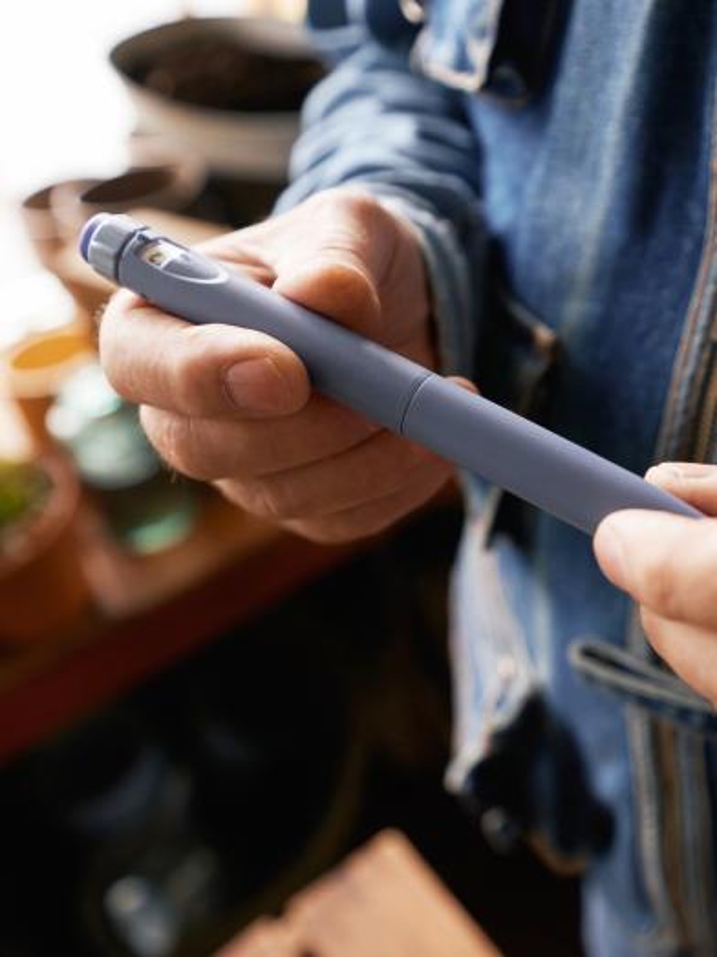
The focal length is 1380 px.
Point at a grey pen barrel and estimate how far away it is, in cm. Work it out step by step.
Pixel: (377, 379)
Edges: (86, 231), (695, 516)
Span in the image = √((695 − 86)² + (516 − 231)²) = 672 px
Physical span ≈ 15.5 cm
Distance = focal length × physical span ÷ span in the image = 1380 × 15.5 ÷ 672 = 31.8 cm
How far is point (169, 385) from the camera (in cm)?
31.4
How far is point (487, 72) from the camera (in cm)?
37.5
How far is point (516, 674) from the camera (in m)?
0.46
